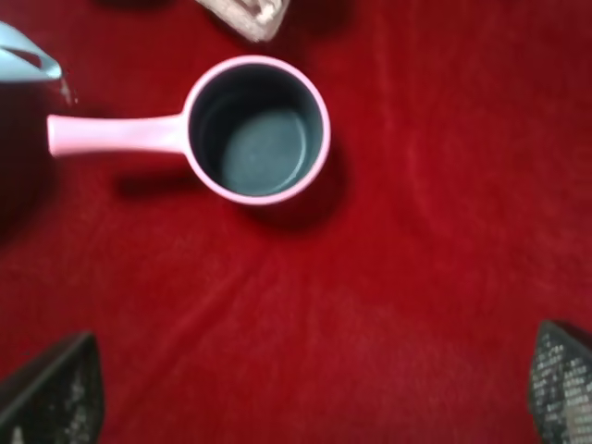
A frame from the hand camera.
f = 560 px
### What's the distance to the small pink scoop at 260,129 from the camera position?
about 39.9cm

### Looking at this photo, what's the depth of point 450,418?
about 41.9cm

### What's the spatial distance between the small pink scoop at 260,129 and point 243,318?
about 13.4cm

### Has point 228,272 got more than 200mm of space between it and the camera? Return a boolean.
true

